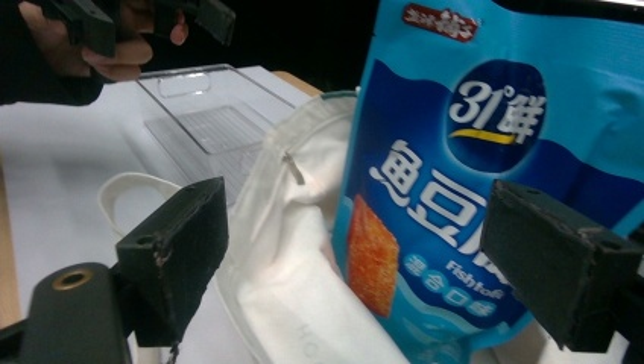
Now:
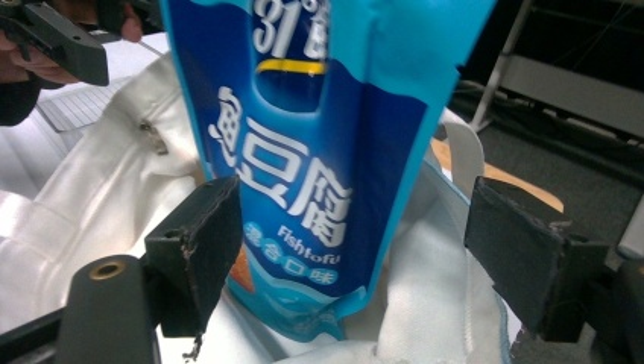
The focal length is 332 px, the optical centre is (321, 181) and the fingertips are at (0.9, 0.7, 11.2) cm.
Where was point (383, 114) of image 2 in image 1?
[592, 188]
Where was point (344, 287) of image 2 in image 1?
[494, 321]
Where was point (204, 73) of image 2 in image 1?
[382, 127]
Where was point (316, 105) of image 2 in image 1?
[505, 169]
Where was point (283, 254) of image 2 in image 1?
[448, 285]
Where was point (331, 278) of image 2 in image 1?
[489, 311]
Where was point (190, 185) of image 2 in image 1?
[319, 214]
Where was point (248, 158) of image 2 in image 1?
[425, 201]
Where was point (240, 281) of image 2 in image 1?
[371, 304]
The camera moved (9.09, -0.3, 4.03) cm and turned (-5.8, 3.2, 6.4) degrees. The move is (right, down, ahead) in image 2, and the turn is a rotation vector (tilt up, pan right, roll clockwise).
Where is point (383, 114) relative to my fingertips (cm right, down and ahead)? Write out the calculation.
Match in image 1: (592, 188)
Lens distortion: small
Corrected for the turn = (592, 188) rotated by (5.8, -3.2, -6.4) degrees = (562, 127)
Disparity in x = 562 - 383 = 179 px
Pixels from centre = 562 - 321 = 241 px
Depth = (focal length × move right - pixels from centre × move ahead) / disparity = (332 × 9.09 - 241 × 4.03) / 179 = (3017.88 - 971.23) / 179 = 2046.65 / 179 = 11.4 cm
Right of the camera = (x - centre x) × depth / focal length = (383 - 321) × 11.4 / 332 = 2.1 cm
Down from the camera = (y - centre y) × depth / focal length = (114 - 181) × 11.4 / 332 = -2.3 cm
Offset = (right, down, depth) - fingertips = (2.1, -2.3, 11.4) - (0.9, 0.7, 11.2) = (1.2, -3.0, 0.2) cm
Would the fingertips close on that exact spot? no
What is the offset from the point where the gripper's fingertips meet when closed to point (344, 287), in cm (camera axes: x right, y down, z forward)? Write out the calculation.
Match in image 1: (494, 321)
Lens distortion: small
Corrected for the turn = (494, 321) rotated by (5.8, -3.2, -6.4) degrees = (478, 262)
Disparity in x = 478 - 344 = 134 px
Pixels from centre = 478 - 321 = 157 px
Depth = (focal length × move right - pixels from centre × move ahead) / disparity = (332 × 9.09 - 157 × 4.03) / 134 = (3017.88 - 632.71) / 134 = 2385.17 / 134 = 17.8 cm
Right of the camera = (x - centre x) × depth / focal length = (344 - 321) × 17.8 / 332 = 1.2 cm
Down from the camera = (y - centre y) × depth / focal length = (287 - 181) × 17.8 / 332 = 5.7 cm
Offset = (right, down, depth) - fingertips = (1.2, 5.7, 17.8) - (0.9, 0.7, 11.2) = (0.3, 5.0, 6.6) cm
Would the fingertips close on that exact spot? no
